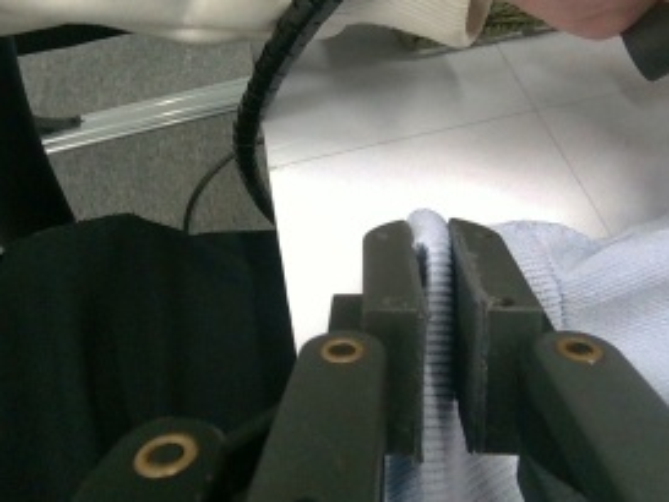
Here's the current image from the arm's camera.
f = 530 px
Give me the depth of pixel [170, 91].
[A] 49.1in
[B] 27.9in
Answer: [A] 49.1in
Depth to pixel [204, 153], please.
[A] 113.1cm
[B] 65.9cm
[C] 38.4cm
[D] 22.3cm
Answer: [A] 113.1cm
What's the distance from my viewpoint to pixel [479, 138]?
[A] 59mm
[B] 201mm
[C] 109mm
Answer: [B] 201mm
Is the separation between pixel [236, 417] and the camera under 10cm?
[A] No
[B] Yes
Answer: [A] No
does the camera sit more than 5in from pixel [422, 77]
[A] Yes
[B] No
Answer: [A] Yes
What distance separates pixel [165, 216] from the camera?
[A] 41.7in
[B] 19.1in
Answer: [A] 41.7in
